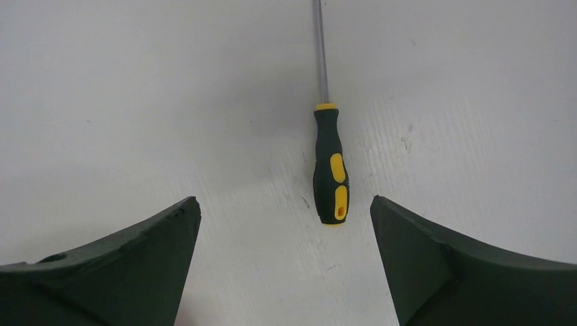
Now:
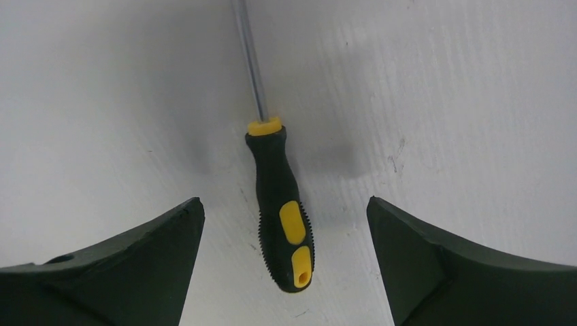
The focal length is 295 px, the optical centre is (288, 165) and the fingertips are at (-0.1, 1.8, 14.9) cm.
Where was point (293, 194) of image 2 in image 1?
[339, 149]
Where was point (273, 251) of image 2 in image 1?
[323, 187]
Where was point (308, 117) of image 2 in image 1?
[352, 106]
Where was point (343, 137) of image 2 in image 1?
[372, 121]
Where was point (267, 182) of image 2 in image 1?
[324, 138]
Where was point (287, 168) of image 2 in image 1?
[336, 133]
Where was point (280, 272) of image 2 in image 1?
[325, 203]
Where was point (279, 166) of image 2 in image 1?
[332, 130]
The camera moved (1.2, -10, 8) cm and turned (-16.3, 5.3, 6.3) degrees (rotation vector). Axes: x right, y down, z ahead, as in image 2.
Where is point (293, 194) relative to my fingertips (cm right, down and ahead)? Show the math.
In image 1: (339, 149)
Lens distortion: small
Corrected for the turn = (339, 149) rotated by (16.3, -5.3, -6.3) degrees = (306, 58)
Disparity in y = 58 − 194 = -136 px
Pixels from centre = 58 − 165 = -107 px
Depth = (focal length × move down − pixels from centre × move ahead) / disparity = (295 × (-10) − (-107) × 8) / (-136) = (-2950 − (-856)) / (-136) = -2094 / (-136) = 15.4 cm
Right of the camera = (x − centre x) × depth / focal length = (293 − 288) × 15.4 / 295 = 0.3 cm
Down from the camera = (y − centre y) × depth / focal length = (194 − 165) × 15.4 / 295 = 1.5 cm
Offset = (right, down, depth) − fingertips = (0.3, 1.5, 15.4) − (-0.1, 1.8, 14.9) = (0.4, -0.3, 0.5) cm
If I closed now, would that point be between the fingertips? maybe
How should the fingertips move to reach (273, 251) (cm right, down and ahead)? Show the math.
In image 1: (323, 187)
Lens distortion: small
Corrected for the turn = (323, 187) rotated by (16.3, -5.3, -6.3) degrees = (293, 100)
Disparity in y = 100 − 251 = -151 px
Pixels from centre = 100 − 165 = -65 px
Depth = (focal length × move down − pixels from centre × move ahead) / disparity = (295 × (-10) − (-65) × 8) / (-151) = (-2950 − (-520)) / (-151) = -2430 / (-151) = 16.1 cm
Right of the camera = (x − centre x) × depth / focal length = (273 − 288) × 16.1 / 295 = -0.8 cm
Down from the camera = (y − centre y) × depth / focal length = (251 − 165) × 16.1 / 295 = 4.7 cm
Offset = (right, down, depth) − fingertips = (-0.8, 4.7, 16.1) − (-0.1, 1.8, 14.9) = (-0.7, 2.9, 1.2) cm
If I closed now, would that point be between the fingertips? no
